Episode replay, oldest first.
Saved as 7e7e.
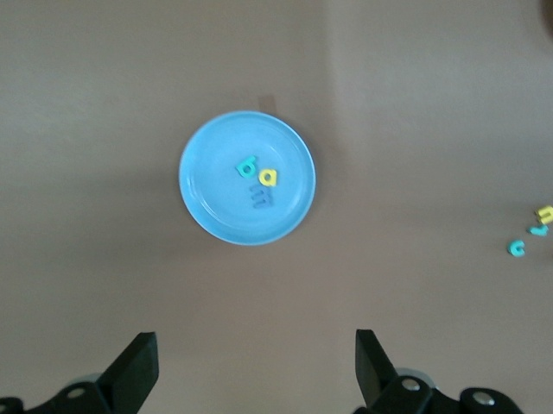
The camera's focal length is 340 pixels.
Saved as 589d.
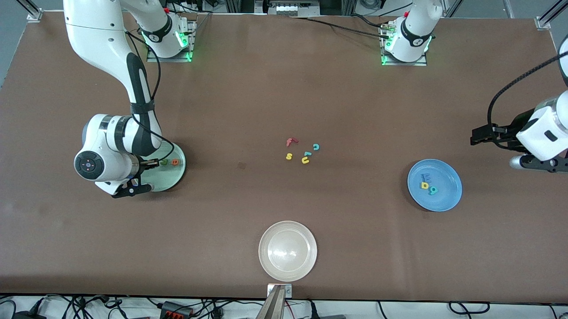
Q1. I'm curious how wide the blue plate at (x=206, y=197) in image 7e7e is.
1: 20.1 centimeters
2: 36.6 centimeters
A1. 1

